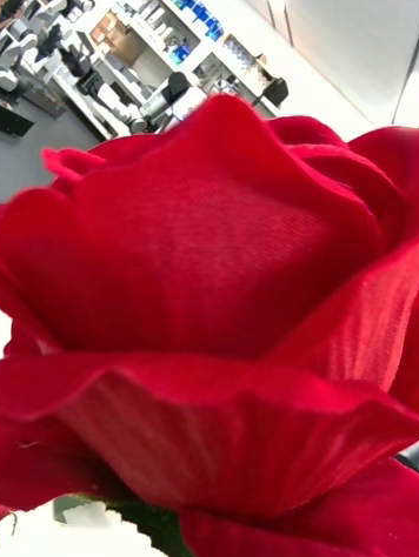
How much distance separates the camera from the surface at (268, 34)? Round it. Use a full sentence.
The z-distance from the camera to the surface at (268, 34) is 5.5 m.
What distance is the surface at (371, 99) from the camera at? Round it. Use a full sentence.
In camera coordinates, the surface at (371, 99) has a depth of 5.0 m.
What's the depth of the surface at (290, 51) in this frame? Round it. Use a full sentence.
Seen from the camera, the surface at (290, 51) lies at a depth of 5.5 m.
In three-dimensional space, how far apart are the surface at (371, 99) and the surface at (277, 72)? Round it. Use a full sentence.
The vector from the surface at (371, 99) to the surface at (277, 72) has a length of 1.2 m.
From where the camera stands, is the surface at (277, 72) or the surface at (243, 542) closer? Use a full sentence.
Weighing the surface at (277, 72) against the surface at (243, 542) for camera distance, the nearer is the surface at (243, 542).
